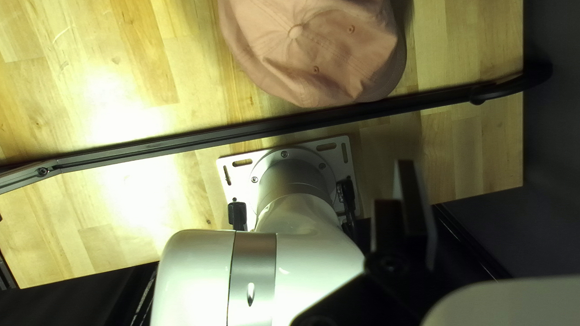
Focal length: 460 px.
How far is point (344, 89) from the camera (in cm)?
53.0
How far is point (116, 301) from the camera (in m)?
1.183
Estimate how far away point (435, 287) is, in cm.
9.5
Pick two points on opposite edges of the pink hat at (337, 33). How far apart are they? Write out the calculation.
Real size ≈ 19.1 cm
Edge pixels: (222, 33), (401, 33)
Size in the image = 401 - 222 = 179 px
